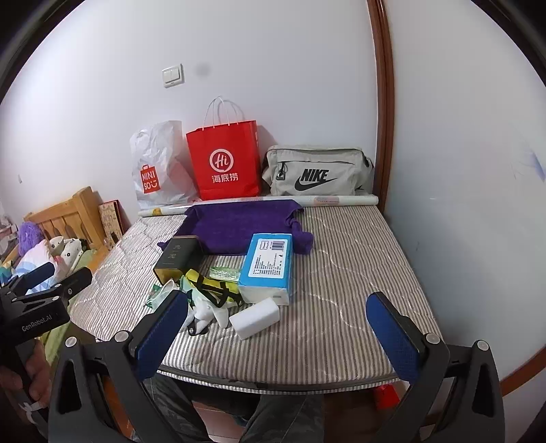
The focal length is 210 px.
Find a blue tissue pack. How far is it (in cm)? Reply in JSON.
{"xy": [266, 273], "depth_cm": 38.0}
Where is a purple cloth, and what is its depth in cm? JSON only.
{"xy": [224, 228], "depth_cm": 61.1}
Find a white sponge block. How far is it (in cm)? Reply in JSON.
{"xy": [262, 314], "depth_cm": 32.1}
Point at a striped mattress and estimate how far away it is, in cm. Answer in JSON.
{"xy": [323, 346], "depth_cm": 31.1}
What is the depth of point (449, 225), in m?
0.421
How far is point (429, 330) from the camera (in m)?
0.295
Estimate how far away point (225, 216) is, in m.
0.665
